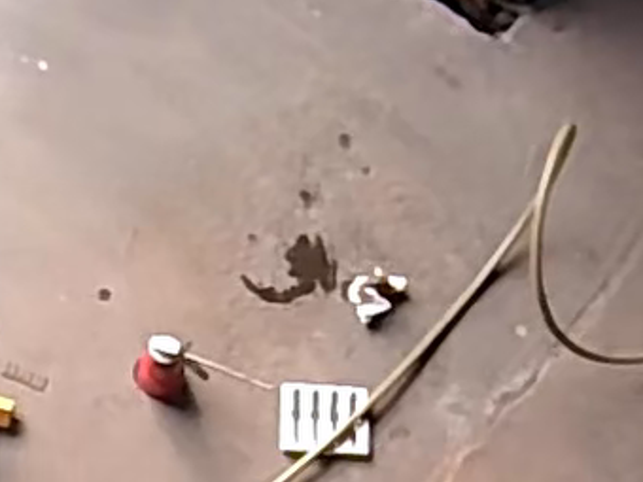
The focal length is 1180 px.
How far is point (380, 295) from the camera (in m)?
1.648
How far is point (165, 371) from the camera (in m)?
1.529
